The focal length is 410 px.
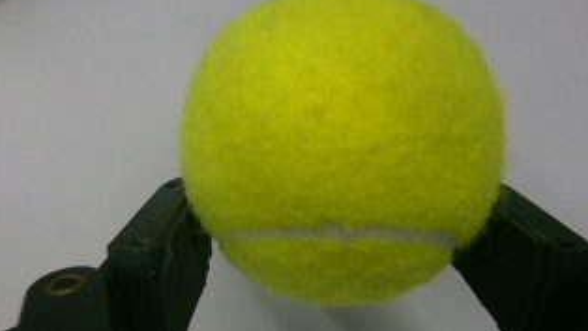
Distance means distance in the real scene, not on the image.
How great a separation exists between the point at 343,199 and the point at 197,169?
25mm

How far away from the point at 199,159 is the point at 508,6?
0.666 ft

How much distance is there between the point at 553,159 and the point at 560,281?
0.416 ft

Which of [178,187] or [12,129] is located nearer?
[178,187]

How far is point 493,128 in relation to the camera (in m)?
0.068

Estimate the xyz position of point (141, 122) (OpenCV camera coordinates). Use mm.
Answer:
(-70, -20, 187)

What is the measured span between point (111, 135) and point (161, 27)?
0.207 feet

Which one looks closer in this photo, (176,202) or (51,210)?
(176,202)

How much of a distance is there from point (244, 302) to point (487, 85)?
121 mm

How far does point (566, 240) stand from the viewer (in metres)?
0.070

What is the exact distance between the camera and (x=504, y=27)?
0.202 metres

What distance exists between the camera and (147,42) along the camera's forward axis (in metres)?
0.204

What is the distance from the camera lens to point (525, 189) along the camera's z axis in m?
0.170

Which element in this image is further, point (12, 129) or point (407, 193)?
point (12, 129)

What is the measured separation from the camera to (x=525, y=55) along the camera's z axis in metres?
0.196

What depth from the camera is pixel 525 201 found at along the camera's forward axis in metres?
0.085

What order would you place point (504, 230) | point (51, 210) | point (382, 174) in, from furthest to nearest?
1. point (51, 210)
2. point (504, 230)
3. point (382, 174)

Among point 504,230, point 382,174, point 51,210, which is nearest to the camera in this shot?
point 382,174

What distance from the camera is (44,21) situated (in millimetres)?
211

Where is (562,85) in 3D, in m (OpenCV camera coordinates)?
(0.125, -0.038, 0.188)

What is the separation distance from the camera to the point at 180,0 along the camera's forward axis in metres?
0.214

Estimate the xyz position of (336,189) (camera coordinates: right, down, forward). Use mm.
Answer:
(6, 4, 61)

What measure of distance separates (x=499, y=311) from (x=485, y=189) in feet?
0.102
